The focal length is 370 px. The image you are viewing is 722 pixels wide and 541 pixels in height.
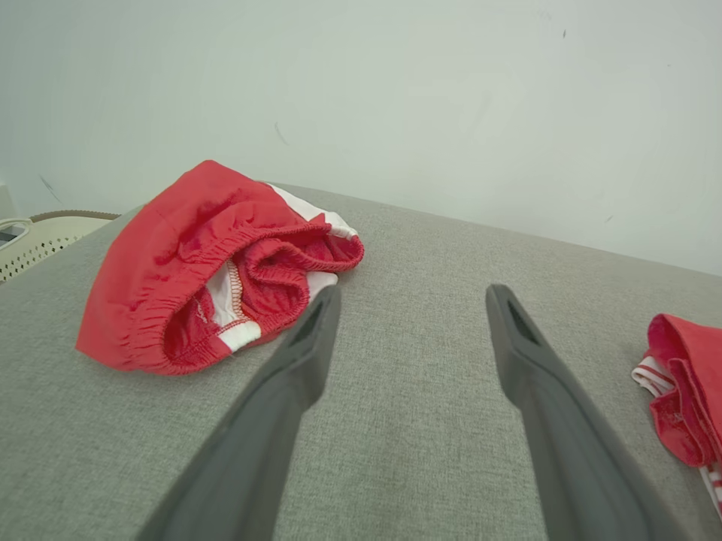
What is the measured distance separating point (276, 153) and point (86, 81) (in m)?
0.321

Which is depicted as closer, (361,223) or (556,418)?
(556,418)

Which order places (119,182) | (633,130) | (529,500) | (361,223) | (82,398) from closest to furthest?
(529,500)
(82,398)
(361,223)
(633,130)
(119,182)

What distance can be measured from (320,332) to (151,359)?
0.425ft

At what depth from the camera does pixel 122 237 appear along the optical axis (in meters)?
0.226

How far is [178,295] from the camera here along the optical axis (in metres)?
0.196

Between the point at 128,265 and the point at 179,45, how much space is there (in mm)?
506

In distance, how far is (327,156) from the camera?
59.7 centimetres

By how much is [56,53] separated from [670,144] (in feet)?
3.171

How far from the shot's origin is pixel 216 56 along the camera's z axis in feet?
1.825

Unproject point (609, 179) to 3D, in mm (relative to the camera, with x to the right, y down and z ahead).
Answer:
(393, -144, 530)

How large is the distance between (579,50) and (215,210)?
1.715 feet

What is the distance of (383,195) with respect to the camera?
61.0 cm

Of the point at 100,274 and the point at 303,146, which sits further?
the point at 303,146

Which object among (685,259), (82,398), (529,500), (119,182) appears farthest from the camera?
(119,182)

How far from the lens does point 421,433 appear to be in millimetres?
185

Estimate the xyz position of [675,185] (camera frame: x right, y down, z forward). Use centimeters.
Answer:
(50.1, -13.5, 51.4)

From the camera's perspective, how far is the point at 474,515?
0.157 m

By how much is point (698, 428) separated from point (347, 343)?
8.01 inches

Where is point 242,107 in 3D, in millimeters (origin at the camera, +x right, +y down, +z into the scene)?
(-185, -254, 585)

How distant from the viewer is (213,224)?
0.236 meters

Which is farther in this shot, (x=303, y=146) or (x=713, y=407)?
(x=303, y=146)

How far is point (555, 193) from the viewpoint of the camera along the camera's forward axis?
1.829 ft
